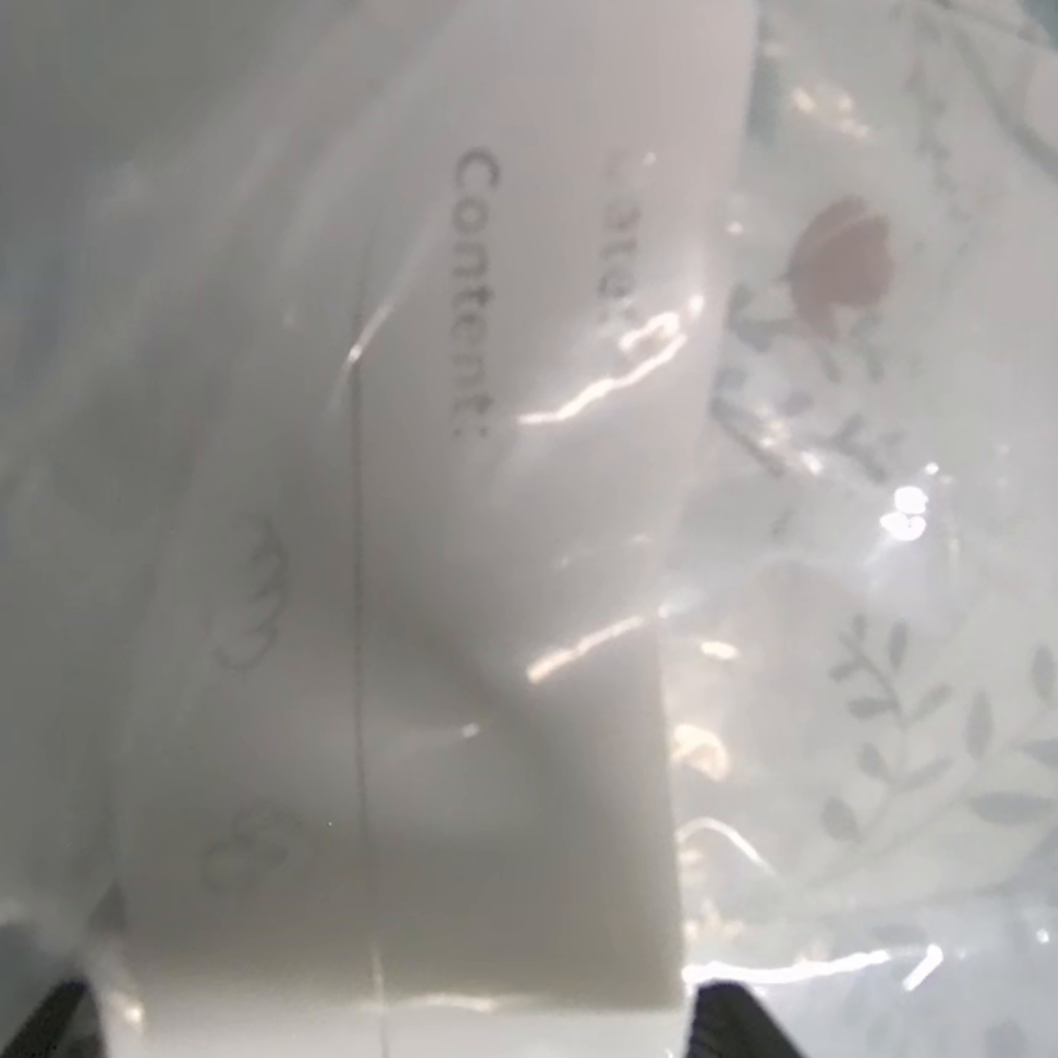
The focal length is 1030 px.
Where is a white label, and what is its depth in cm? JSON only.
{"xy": [397, 831], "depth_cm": 9.6}
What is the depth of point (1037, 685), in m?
0.118
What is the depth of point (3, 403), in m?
0.081
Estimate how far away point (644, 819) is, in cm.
10.5
